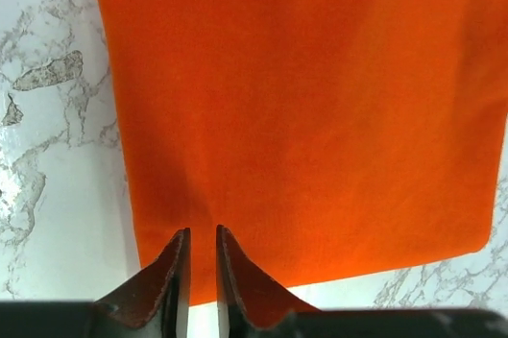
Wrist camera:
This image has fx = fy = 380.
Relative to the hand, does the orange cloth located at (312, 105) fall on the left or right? right
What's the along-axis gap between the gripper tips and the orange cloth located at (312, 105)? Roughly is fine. 2 in
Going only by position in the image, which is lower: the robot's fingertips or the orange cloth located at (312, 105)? the robot's fingertips
